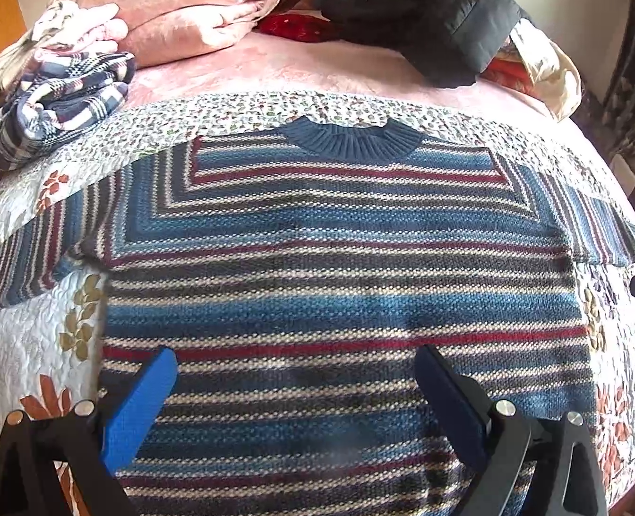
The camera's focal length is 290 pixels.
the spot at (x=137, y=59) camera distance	497 millimetres.
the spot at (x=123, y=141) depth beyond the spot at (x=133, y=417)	299 millimetres.
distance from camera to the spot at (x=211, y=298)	233 millimetres.
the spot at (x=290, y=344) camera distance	222 millimetres.
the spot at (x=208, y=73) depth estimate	502 millimetres.
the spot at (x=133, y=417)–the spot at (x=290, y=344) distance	160 millimetres.
